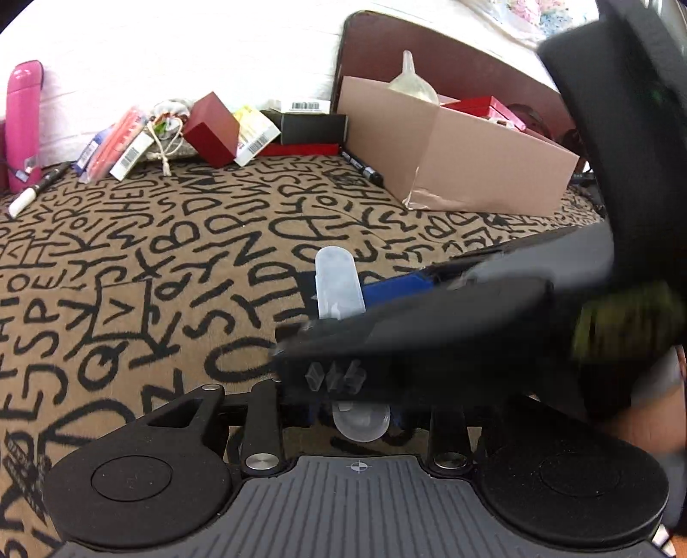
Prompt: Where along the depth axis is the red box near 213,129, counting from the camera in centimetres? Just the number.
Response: 30.4

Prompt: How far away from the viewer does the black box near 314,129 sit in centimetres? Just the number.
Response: 39.9

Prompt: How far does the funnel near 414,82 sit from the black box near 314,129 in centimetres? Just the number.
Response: 15.4

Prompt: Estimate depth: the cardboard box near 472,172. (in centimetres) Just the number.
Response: 33.2

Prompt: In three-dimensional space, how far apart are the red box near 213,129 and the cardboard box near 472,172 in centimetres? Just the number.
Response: 30.1

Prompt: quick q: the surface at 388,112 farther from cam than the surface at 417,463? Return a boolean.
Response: true

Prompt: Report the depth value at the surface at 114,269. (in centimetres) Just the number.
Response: 18.5

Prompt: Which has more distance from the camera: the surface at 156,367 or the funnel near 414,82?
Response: funnel near 414,82

